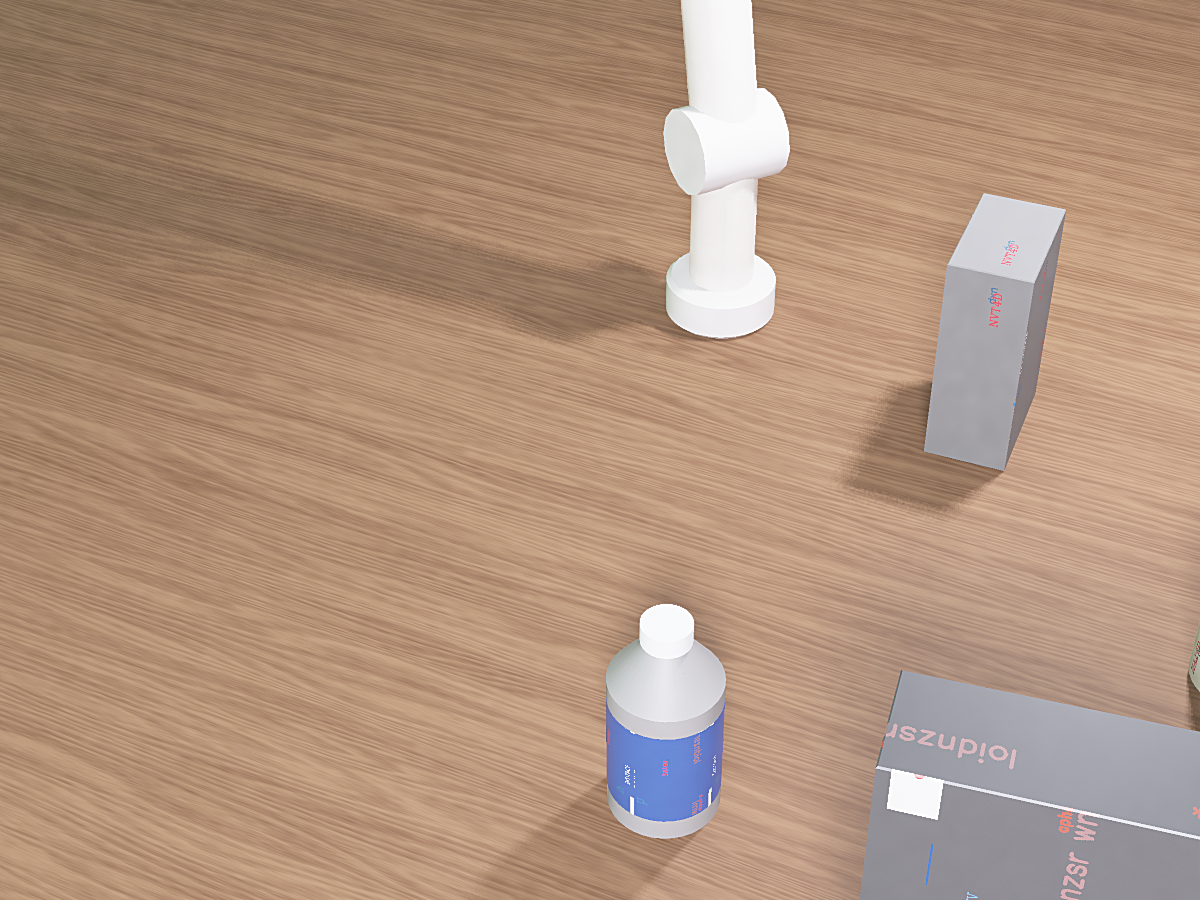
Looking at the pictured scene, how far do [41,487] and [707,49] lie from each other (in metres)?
0.57

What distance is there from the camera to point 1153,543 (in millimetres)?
1321

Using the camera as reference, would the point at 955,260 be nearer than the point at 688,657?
No

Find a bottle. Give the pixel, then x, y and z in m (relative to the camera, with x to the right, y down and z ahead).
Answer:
(664, 728), at (0.036, 0.155, 1.064)

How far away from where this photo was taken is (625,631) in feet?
4.13

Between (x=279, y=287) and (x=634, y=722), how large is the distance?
0.65 meters

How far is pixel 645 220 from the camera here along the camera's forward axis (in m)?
1.65

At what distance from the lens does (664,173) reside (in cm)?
171.3

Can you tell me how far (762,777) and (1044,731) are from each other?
379mm

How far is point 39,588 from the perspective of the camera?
4.249 ft

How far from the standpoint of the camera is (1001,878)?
0.80 metres

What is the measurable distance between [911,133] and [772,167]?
366mm

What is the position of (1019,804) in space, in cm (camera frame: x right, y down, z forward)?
(16.9, 14.3, 77.3)

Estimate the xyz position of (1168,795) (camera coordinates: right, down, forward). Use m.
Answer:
(0.229, 0.139, 0.771)

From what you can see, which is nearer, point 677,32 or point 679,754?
point 679,754

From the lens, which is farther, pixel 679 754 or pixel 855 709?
pixel 855 709

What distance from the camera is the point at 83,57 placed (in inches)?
74.66

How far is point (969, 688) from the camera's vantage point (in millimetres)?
818
